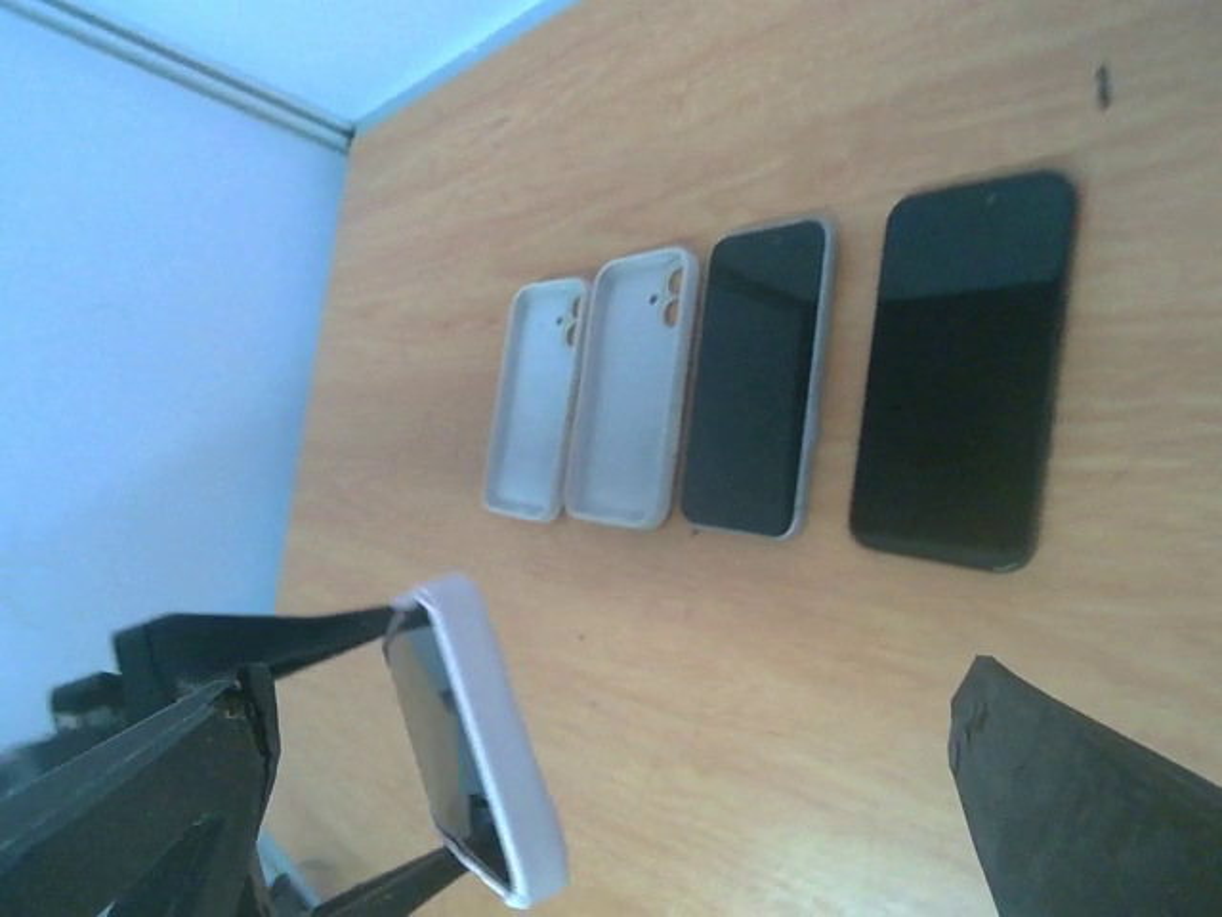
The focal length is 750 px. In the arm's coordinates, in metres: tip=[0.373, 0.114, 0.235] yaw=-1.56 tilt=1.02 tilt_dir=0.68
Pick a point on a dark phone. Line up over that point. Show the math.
Dark phone: pixel (961, 369)
Going straight down, the gripper lands at: (1092, 688)
Error right in the picture ~ -0.024 m
Error up in the picture ~ 0.114 m
Picture right, in the arm's axes = (cos(yaw), sin(yaw)) = (cos(-1.56), sin(-1.56)) = (0.011, -1.000)
Picture up, in the arm's axes = (-sin(yaw), cos(yaw)) = (1.000, 0.011)
Move = error right * picture right + error up * picture up = -0.024 * (0.011, -1.000) + 0.114 * (1.000, 0.011) = (0.114, 0.025) m
Goal = tip + move = (0.373, 0.114) + (0.114, 0.025) = (0.487, 0.139) m
Distance to move = sqrt(0.114**2 + 0.025**2) = 0.117 m
Lined up to begin with (within 0.02 m)? 0.117 >= 0.02, so no
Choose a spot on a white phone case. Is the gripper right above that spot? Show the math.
White phone case: pixel (501, 755)
Going straight down, the gripper lands at: (1092, 688)
Error right in the picture ~ -0.080 m
Error up in the picture ~ -0.014 m
Picture right, in the arm's axes = (cos(yaw), sin(yaw)) = (cos(-1.56), sin(-1.56)) = (0.011, -1.000)
Picture up, in the arm's axes = (-sin(yaw), cos(yaw)) = (1.000, 0.011)
Move = error right * picture right + error up * picture up = -0.080 * (0.011, -1.000) + (-0.014) * (1.000, 0.011) = (-0.015, 0.080) m
Goal = tip + move = (0.373, 0.114) + (-0.015, 0.080) = (0.358, 0.194) m
Distance to move = sqrt((-0.015)**2 + 0.080**2) = 0.081 m
Lined up (within 0.02 m)? 0.081 >= 0.02, so no
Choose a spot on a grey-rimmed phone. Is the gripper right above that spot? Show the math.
Grey-rimmed phone: pixel (757, 377)
Going straight down, the gripper lands at: (1092, 688)
Error right in the picture ~ -0.116 m
Error up in the picture ~ 0.137 m
Picture right, in the arm's axes = (cos(yaw), sin(yaw)) = (cos(-1.56), sin(-1.56)) = (0.011, -1.000)
Picture up, in the arm's axes = (-sin(yaw), cos(yaw)) = (1.000, 0.011)
Move = error right * picture right + error up * picture up = -0.116 * (0.011, -1.000) + 0.137 * (1.000, 0.011) = (0.136, 0.118) m
Goal = tip + move = (0.373, 0.114) + (0.136, 0.118) = (0.509, 0.232) m
Distance to move = sqrt(0.136**2 + 0.118**2) = 0.180 m
Lined up (within 0.02 m)? 0.180 >= 0.02, so no
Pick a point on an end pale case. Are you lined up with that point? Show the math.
End pale case: pixel (533, 398)
Going straight down, the gripper lands at: (1092, 688)
Error right in the picture ~ -0.289 m
Error up in the picture ~ 0.174 m
Picture right, in the arm's axes = (cos(yaw), sin(yaw)) = (cos(-1.56), sin(-1.56)) = (0.011, -1.000)
Picture up, in the arm's axes = (-sin(yaw), cos(yaw)) = (1.000, 0.011)
Move = error right * picture right + error up * picture up = -0.289 * (0.011, -1.000) + 0.174 * (1.000, 0.011) = (0.171, 0.291) m
Goal = tip + move = (0.373, 0.114) + (0.171, 0.291) = (0.544, 0.405) m
Distance to move = sqrt(0.171**2 + 0.291**2) = 0.338 m
Lined up (within 0.02 m)? 0.338 >= 0.02, so no
